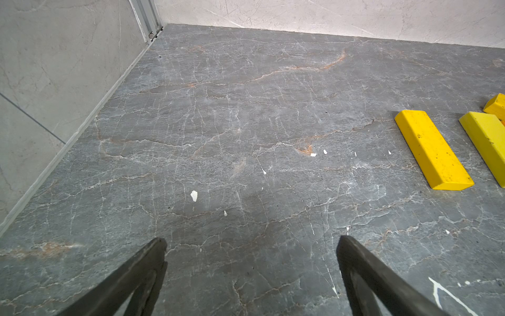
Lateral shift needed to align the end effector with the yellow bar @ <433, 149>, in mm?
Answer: Right by 189 mm
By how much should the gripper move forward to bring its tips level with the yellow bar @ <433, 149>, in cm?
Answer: 10.1 cm
